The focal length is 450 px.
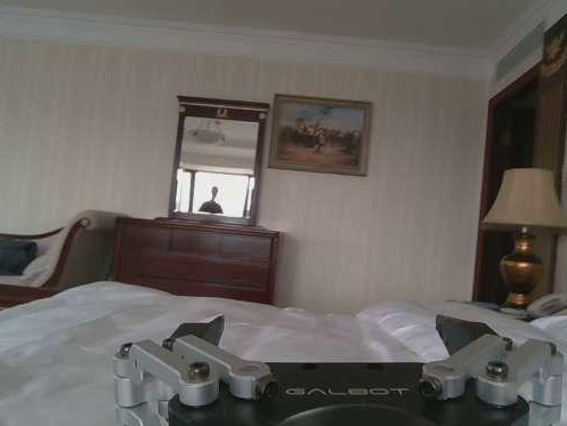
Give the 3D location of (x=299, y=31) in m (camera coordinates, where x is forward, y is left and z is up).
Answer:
(3.588, -0.132, 1.450)

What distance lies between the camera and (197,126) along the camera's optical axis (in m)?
3.66

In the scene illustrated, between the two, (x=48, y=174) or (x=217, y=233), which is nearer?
(x=217, y=233)

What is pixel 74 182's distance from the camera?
12.314 ft

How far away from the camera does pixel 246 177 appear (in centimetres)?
362.4

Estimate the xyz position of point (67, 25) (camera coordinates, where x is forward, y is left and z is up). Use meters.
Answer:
(3.794, 1.771, 1.543)

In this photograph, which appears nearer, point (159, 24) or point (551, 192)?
point (551, 192)

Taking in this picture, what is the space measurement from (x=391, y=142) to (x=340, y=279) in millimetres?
1190

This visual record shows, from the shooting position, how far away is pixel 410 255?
3555 millimetres

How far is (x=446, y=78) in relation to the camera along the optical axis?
3605 millimetres

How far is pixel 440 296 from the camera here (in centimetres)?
350.5

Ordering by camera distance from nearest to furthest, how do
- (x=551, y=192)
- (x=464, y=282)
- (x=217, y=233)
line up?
(x=551, y=192)
(x=217, y=233)
(x=464, y=282)

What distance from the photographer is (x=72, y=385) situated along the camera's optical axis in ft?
2.28

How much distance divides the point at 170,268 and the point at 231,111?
1345mm

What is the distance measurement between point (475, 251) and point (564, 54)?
1.63 metres

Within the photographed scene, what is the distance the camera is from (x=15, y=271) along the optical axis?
10.506 ft

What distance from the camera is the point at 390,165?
3602 millimetres

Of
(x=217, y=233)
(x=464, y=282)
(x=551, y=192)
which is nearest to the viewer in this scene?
(x=551, y=192)

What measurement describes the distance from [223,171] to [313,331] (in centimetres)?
259.6

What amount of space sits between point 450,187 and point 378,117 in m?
0.82

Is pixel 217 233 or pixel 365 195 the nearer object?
pixel 217 233

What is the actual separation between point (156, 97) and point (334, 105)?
1462 millimetres

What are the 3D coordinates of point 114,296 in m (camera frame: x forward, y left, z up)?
(1.432, 0.530, -0.263)
